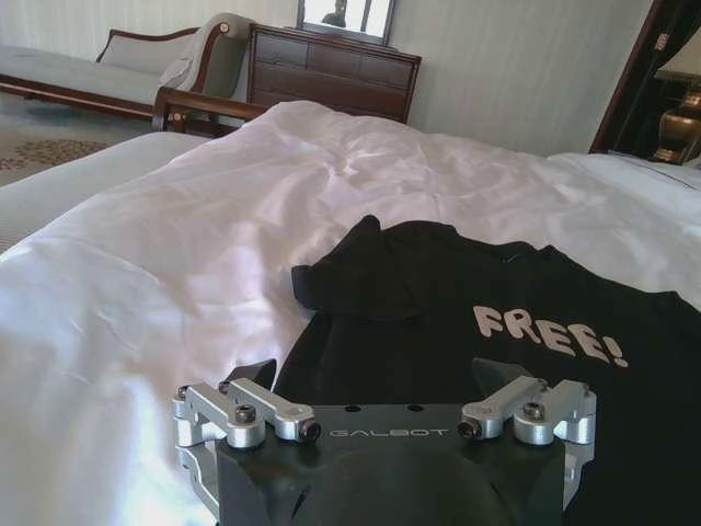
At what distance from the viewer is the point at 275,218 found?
0.59 metres

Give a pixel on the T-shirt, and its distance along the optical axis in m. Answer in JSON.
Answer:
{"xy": [526, 328], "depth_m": 0.468}

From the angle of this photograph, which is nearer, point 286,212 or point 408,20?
point 286,212

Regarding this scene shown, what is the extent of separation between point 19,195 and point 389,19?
296.7cm

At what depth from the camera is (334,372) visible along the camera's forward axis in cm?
34.6

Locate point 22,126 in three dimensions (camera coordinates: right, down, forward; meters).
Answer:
(-2.176, -0.943, 2.828)

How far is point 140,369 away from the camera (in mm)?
314

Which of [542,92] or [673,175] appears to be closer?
[673,175]

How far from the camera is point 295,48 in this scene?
286.2cm

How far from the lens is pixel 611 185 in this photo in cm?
135.5

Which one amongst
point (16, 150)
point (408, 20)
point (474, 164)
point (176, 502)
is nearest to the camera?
point (176, 502)

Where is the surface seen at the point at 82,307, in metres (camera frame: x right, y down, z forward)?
(-0.210, 0.030, 0.334)

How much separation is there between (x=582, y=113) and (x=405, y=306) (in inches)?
143.58

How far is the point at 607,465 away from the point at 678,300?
378 millimetres

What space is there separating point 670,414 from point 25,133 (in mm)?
3484

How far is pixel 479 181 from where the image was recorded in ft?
3.37

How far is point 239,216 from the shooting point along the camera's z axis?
1.884 feet

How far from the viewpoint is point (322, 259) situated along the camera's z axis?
47.2cm
